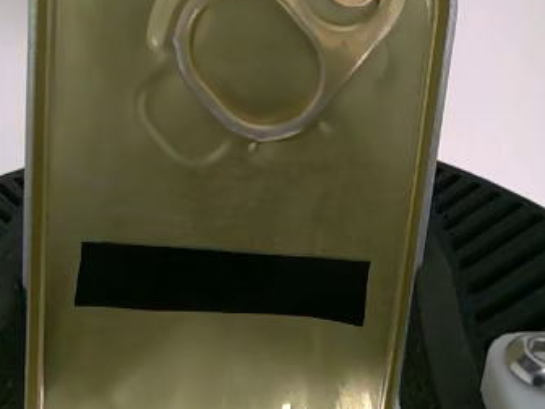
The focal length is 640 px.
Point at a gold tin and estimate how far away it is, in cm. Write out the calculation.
Location: (244, 13)
Edges: (27, 183), (428, 193)
Size in pixels = √((428 − 27)² + (193 − 183)²) = 401 px
True size ≈ 5.4 cm
Depth = focal length × true size ÷ size in pixels = 640 × 5.4 ÷ 401 = 8.6 cm
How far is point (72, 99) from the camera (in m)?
0.083
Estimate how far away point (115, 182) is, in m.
0.085
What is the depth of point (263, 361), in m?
0.089
